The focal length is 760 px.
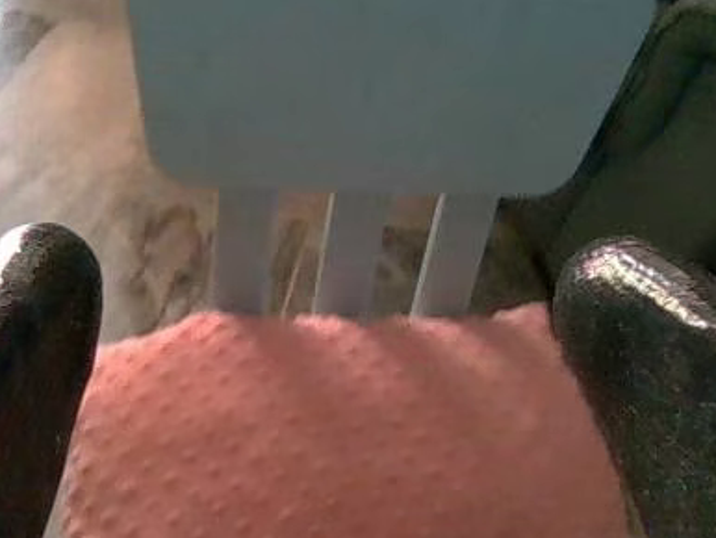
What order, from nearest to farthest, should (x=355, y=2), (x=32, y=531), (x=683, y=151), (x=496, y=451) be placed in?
(x=32, y=531)
(x=355, y=2)
(x=496, y=451)
(x=683, y=151)

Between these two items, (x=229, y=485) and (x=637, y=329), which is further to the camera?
(x=229, y=485)

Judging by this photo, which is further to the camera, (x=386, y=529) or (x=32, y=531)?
(x=386, y=529)

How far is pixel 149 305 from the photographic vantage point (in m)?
1.054

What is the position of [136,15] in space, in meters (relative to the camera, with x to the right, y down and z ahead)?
(-0.144, -0.166, 0.470)

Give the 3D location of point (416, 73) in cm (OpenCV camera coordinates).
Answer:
(4.2, -14.2, 54.0)

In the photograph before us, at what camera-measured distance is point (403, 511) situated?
51.7 cm

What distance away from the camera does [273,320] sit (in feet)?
2.053

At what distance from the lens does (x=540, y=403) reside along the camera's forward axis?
607 mm

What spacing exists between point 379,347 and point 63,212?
0.722 meters

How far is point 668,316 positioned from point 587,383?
19 mm

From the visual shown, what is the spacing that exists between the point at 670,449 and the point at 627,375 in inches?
0.42

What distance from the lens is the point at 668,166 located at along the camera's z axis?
91.2cm

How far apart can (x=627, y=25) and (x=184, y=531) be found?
47.2cm

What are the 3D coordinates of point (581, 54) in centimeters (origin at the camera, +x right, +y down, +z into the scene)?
(16.5, -15.9, 56.2)

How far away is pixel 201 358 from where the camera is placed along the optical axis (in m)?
0.577

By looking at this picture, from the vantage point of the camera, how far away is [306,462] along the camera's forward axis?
52.4 cm

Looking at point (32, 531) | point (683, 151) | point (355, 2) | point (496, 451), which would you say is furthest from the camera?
point (683, 151)

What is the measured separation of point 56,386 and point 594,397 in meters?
0.066

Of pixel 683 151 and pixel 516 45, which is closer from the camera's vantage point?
pixel 516 45

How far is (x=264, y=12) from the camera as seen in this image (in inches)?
19.21

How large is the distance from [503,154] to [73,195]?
79.9 centimetres

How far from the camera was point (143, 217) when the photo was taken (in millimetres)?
1162
